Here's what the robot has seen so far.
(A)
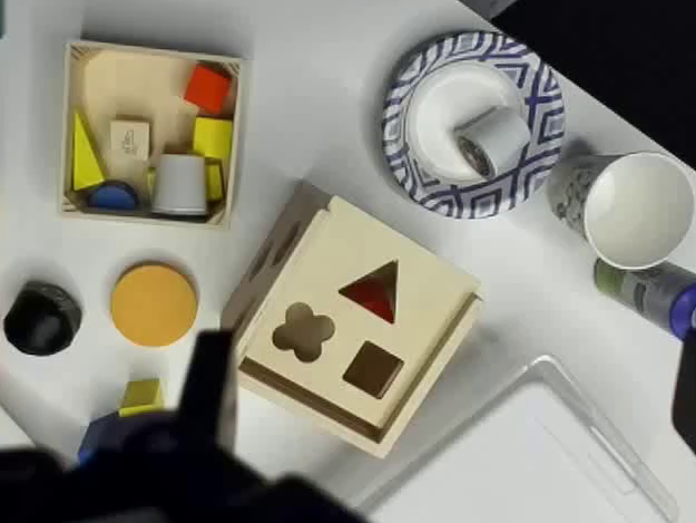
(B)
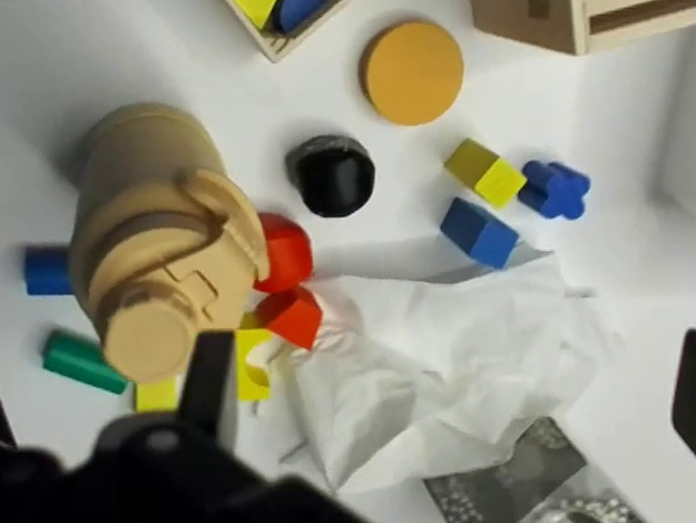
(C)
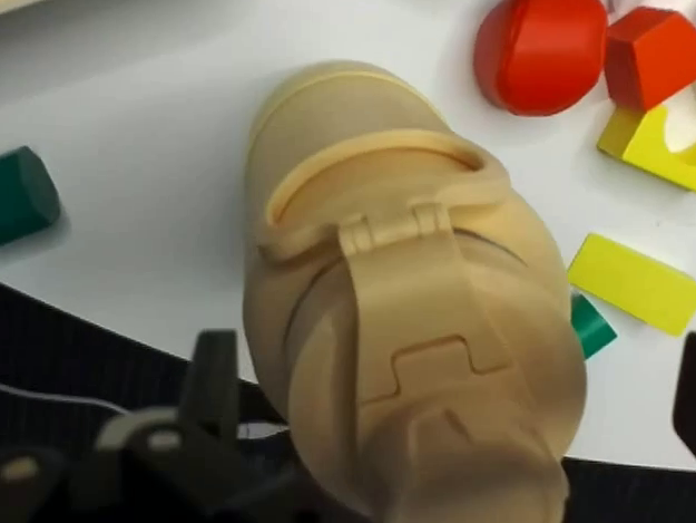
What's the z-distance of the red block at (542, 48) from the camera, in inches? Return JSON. {"value_in": 13.9}
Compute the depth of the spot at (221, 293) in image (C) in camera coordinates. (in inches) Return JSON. {"value_in": 16.8}
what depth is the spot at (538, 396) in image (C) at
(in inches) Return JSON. {"value_in": 7.1}
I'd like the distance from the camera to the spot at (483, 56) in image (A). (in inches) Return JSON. {"value_in": 26.9}
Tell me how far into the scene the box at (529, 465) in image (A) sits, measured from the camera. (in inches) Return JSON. {"value_in": 25.9}
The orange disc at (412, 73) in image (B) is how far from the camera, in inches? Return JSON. {"value_in": 22.7}
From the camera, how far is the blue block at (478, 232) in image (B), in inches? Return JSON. {"value_in": 23.3}
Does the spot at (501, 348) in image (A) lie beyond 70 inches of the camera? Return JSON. {"value": false}
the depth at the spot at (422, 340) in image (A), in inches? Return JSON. {"value_in": 23.9}
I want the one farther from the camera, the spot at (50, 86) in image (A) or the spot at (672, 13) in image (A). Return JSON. {"value": "spot at (672, 13) in image (A)"}
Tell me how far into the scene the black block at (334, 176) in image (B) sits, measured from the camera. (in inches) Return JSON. {"value_in": 22.0}
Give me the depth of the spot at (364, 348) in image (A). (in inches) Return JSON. {"value_in": 23.8}
